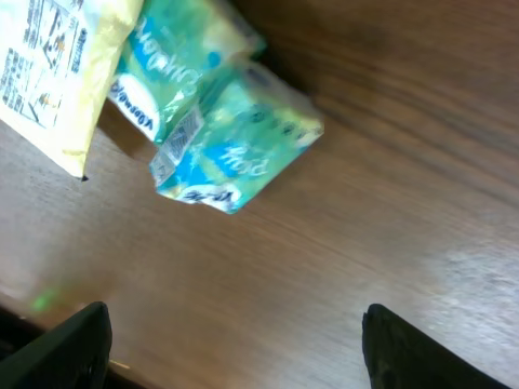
Question for the scene: gripper goes 0.23 metres ahead in its facing direction — is the long packet located at (27, 52) still beyond it?
A. Yes B. No
B

What planar move lines the claw up with the long packet located at (27, 52), no forward motion?
A. left: 0.10 metres and down: 0.06 metres B. left: 0.10 metres and up: 0.06 metres C. right: 0.10 metres and down: 0.06 metres D. right: 0.10 metres and up: 0.06 metres
B

